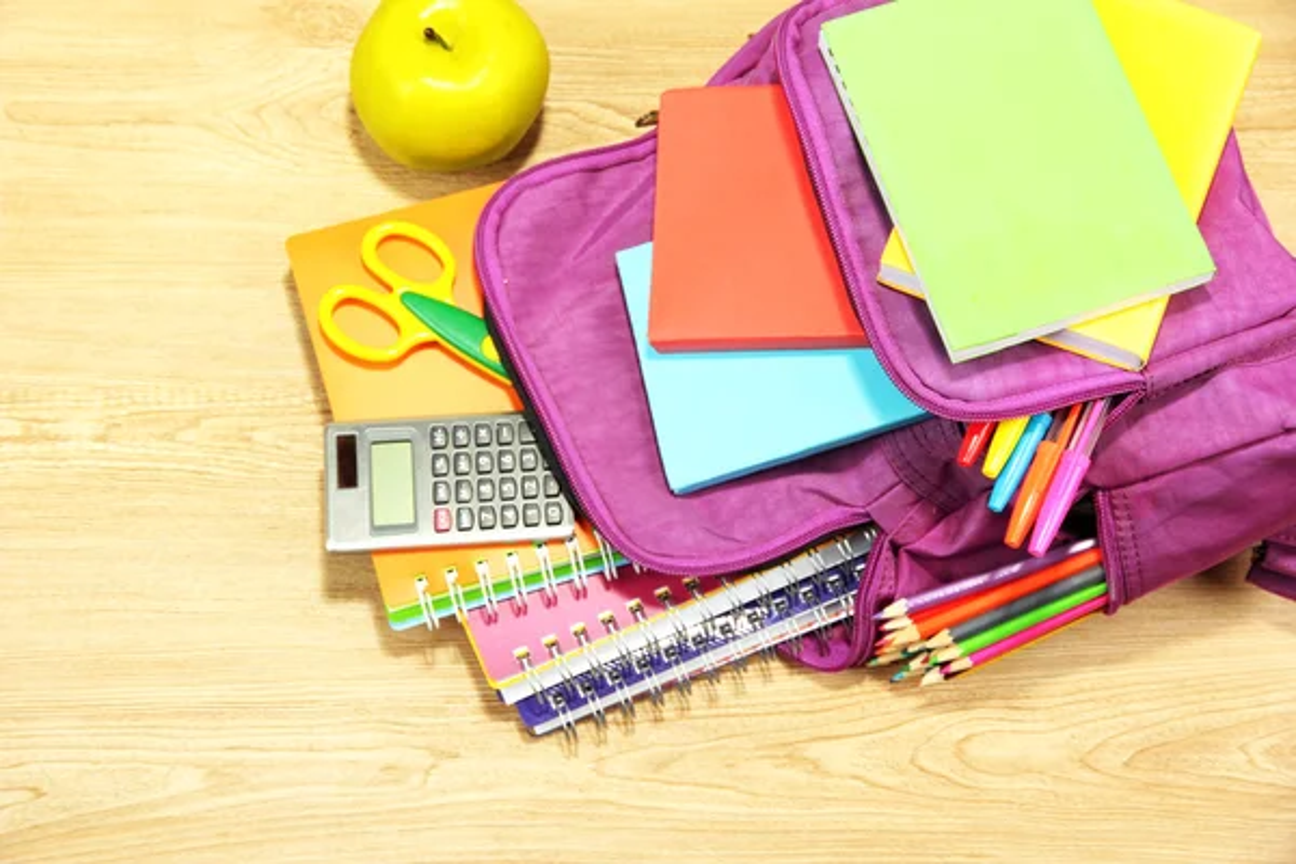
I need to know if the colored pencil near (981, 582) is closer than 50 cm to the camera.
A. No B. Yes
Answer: A.
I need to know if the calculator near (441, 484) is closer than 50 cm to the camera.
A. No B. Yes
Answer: A.
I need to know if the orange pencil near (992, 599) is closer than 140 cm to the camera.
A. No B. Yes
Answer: B.
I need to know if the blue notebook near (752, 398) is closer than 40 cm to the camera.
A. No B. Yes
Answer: A.
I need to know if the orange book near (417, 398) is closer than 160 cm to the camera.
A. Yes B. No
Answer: A.
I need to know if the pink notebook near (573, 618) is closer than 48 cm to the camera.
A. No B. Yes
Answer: A.
